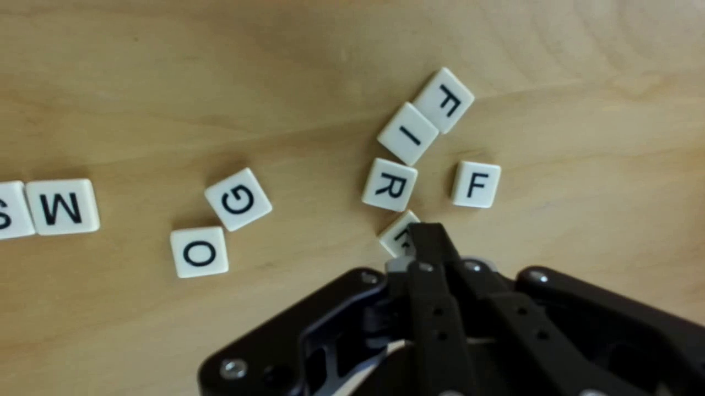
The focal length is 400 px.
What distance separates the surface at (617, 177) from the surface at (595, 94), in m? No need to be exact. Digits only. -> 0.04
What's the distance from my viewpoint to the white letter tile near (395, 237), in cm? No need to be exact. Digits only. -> 17
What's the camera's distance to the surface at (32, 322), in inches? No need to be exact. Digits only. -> 6
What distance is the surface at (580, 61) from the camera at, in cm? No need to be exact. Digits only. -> 17
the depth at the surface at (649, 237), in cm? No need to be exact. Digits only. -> 21
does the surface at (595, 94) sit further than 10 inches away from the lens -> Nope
